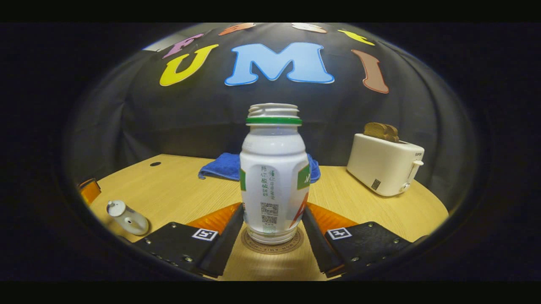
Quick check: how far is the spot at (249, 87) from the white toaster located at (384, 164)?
It's about 0.476 metres.
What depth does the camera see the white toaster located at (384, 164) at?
Maybe 0.226 metres.
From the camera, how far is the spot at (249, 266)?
0.125 metres.
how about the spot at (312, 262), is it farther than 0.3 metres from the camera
no
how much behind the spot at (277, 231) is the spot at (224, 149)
Just about 0.423 metres.
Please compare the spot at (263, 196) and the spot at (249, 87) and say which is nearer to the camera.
The spot at (263, 196) is nearer.
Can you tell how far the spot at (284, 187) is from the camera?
Roughly 0.096 metres.
